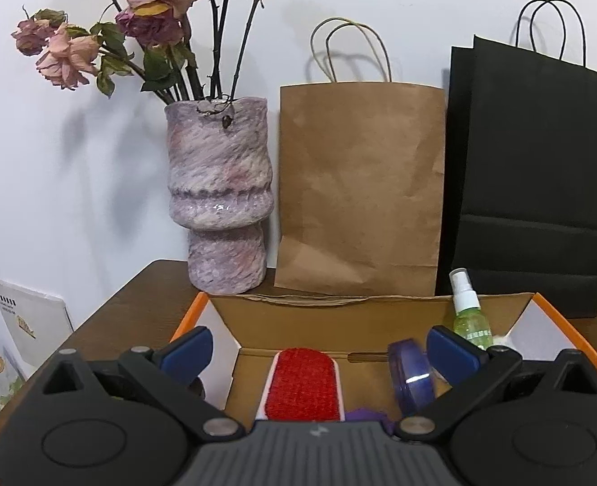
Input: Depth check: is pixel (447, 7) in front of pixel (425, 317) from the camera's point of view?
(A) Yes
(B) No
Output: (B)
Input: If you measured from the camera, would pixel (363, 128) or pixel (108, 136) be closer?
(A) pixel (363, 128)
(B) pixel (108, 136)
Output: (A)
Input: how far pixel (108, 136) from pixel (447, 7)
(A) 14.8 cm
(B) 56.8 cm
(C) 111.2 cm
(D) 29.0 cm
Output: (B)
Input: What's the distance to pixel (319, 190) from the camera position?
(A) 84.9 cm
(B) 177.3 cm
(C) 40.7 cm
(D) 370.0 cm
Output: (C)
